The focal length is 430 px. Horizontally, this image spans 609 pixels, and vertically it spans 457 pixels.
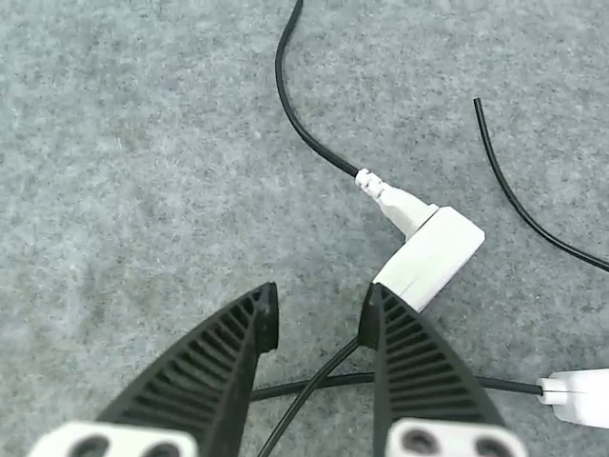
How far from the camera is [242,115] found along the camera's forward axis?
0.686 feet

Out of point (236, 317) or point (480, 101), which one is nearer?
point (236, 317)

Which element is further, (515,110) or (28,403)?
(515,110)

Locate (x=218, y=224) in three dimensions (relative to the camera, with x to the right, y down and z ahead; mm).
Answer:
(-36, 0, 191)

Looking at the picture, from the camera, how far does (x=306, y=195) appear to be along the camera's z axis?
0.645 feet

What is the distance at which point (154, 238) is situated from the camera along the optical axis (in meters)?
0.188

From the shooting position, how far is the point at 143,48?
0.220 meters

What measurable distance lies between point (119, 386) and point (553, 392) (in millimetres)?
163

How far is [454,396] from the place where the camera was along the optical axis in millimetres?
87

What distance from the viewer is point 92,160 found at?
0.654ft

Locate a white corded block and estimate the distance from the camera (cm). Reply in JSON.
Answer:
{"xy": [428, 255], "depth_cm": 16.1}

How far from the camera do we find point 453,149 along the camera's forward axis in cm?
21.0

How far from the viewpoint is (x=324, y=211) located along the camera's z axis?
0.637ft

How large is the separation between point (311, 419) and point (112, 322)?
0.088 metres

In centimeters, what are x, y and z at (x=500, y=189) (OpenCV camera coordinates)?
(9.4, -1.6, 20.5)

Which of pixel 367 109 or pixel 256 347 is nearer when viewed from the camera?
pixel 256 347

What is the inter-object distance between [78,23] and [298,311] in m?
0.186
